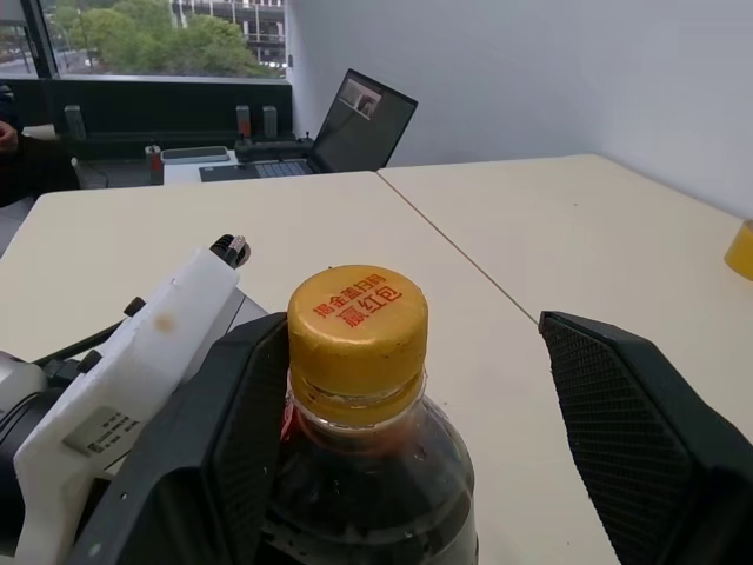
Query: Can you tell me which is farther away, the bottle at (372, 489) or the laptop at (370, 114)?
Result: laptop
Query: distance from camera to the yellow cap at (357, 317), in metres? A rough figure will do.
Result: 0.09
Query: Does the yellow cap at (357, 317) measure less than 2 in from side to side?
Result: Yes.
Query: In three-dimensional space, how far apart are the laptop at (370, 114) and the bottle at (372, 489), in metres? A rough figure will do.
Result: 0.88
